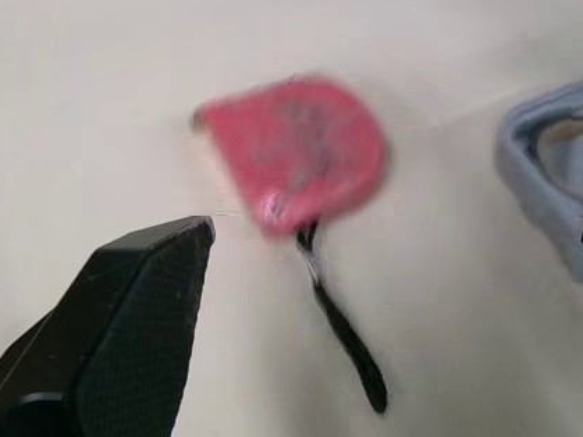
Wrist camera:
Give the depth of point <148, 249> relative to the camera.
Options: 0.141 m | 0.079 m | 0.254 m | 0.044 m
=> 0.079 m
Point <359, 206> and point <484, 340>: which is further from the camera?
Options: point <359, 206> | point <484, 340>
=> point <359, 206>
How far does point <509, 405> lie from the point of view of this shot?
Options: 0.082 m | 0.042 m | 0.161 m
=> 0.161 m
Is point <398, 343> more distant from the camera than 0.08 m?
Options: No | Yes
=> Yes
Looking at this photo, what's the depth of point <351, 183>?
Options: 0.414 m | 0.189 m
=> 0.189 m
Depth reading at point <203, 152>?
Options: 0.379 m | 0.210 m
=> 0.210 m
